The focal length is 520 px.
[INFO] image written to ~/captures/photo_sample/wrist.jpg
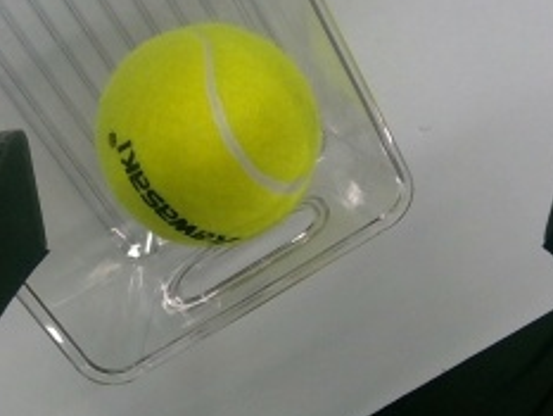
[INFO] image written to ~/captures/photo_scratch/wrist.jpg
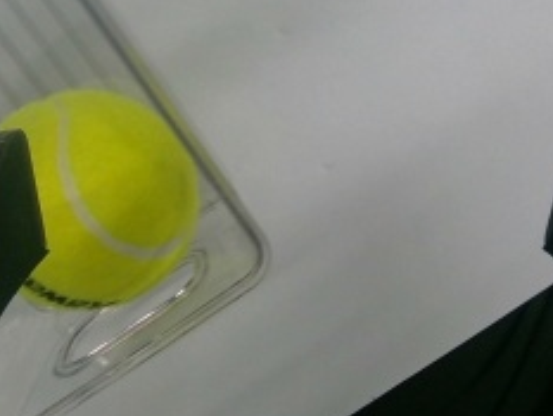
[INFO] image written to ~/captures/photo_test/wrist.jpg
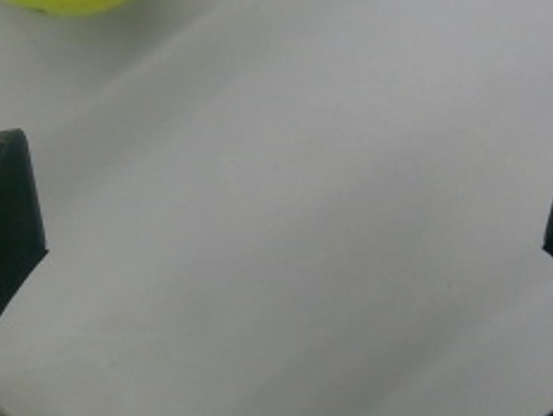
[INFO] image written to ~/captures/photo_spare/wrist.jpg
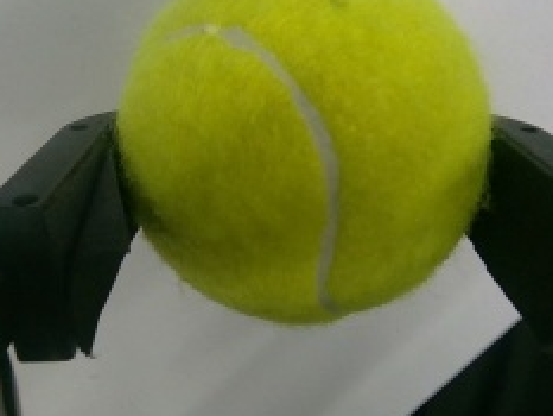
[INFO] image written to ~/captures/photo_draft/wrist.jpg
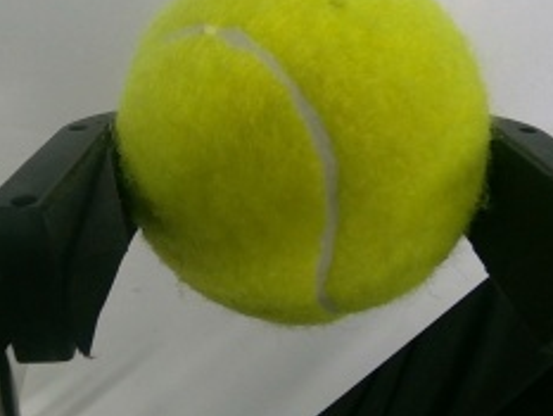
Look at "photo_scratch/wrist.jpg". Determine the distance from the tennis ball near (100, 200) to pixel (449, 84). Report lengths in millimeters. 147 mm
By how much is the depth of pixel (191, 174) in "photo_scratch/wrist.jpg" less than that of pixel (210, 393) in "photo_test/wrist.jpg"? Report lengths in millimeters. 81 mm
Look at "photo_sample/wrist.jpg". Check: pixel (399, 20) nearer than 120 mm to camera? no
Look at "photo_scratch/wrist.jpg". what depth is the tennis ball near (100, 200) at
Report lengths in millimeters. 132 mm
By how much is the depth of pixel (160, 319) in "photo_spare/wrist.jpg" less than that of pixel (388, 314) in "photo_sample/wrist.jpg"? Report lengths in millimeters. 51 mm
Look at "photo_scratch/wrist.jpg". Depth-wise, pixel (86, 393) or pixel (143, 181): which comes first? pixel (143, 181)
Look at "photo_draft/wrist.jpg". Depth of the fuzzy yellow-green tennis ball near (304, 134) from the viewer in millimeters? 81 mm
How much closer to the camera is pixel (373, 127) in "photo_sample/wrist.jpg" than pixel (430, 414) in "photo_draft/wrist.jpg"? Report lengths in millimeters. 129 mm
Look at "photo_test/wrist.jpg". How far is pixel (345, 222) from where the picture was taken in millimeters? 221 mm
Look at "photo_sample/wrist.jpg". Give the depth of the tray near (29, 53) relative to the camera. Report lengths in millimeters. 172 mm
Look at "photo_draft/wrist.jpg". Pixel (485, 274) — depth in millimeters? 260 mm
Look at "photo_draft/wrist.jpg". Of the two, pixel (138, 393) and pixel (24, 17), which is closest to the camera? pixel (24, 17)
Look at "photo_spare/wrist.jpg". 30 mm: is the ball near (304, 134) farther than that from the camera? yes
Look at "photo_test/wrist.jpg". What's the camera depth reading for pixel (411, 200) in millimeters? 224 mm
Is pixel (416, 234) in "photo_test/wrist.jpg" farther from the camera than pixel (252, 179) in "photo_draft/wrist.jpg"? yes
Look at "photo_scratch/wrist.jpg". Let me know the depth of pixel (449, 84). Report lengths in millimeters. 208 mm
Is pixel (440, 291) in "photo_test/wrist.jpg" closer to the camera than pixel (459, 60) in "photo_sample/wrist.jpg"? no
